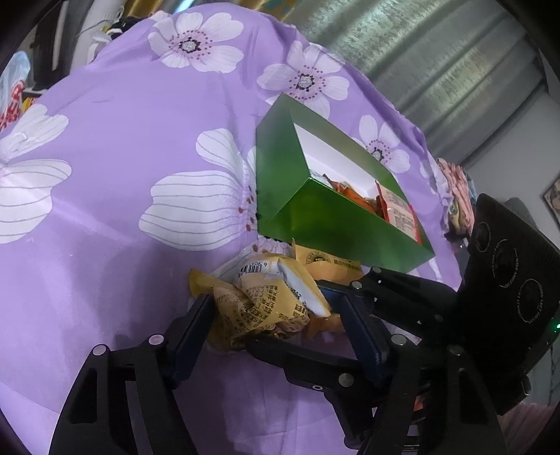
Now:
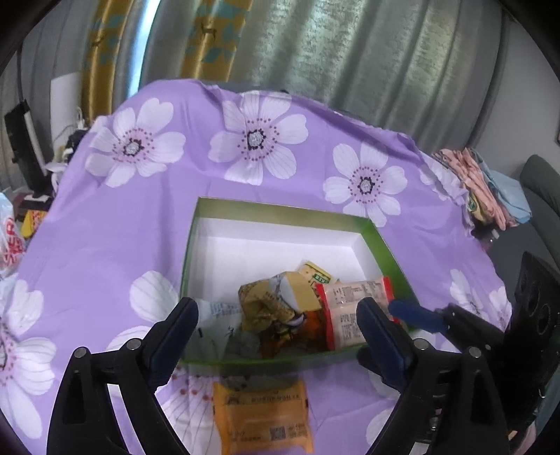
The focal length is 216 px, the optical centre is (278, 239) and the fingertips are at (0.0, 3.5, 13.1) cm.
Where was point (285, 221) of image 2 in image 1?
[327, 140]
